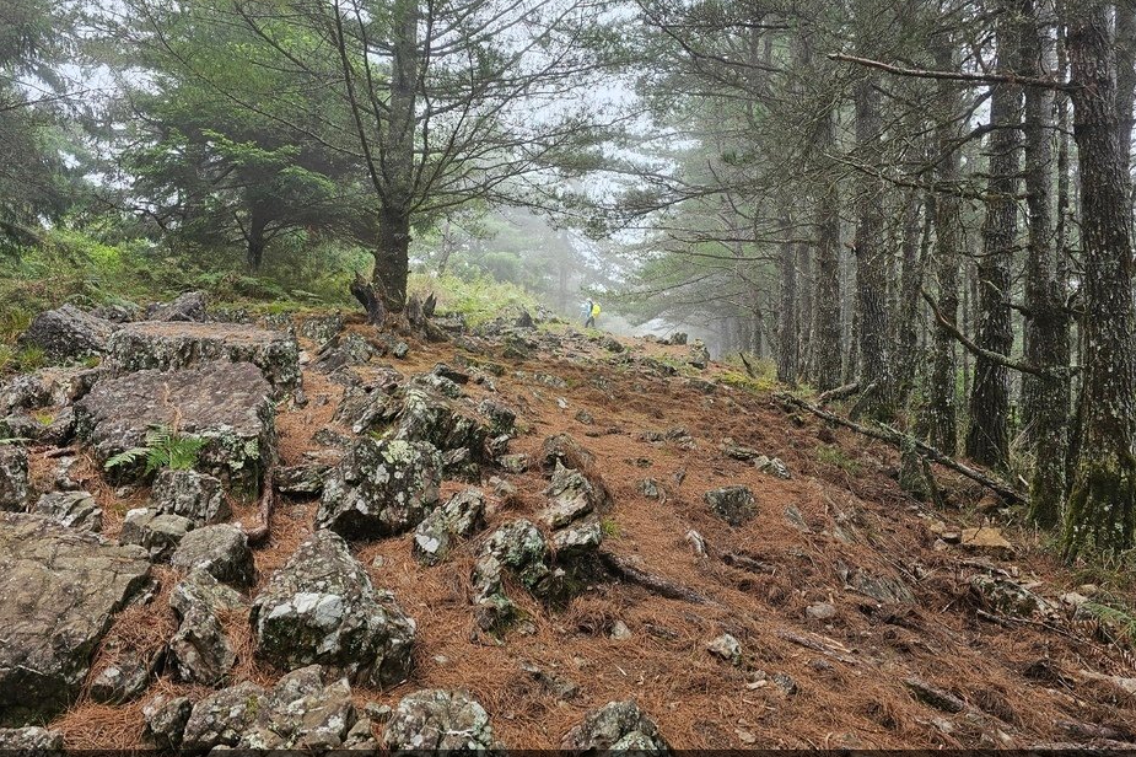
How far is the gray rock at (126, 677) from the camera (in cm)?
182.7
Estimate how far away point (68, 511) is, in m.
2.586
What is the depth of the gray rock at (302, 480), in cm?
310.9
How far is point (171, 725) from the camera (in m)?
1.656
